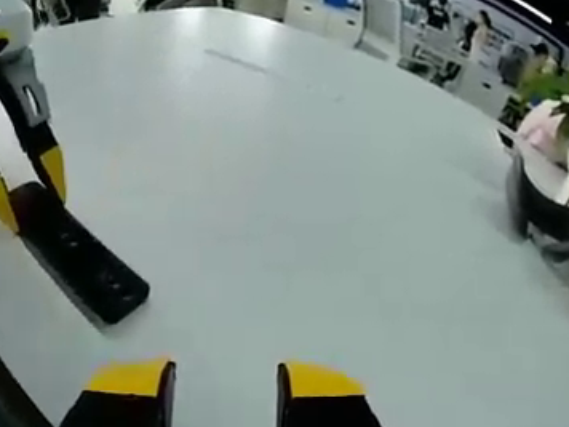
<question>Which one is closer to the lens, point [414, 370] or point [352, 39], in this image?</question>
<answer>point [414, 370]</answer>
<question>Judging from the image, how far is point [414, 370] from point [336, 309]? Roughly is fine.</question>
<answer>8 centimetres</answer>
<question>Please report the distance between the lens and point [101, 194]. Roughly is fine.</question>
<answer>26 centimetres</answer>
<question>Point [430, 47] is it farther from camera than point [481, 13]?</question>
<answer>nope</answer>
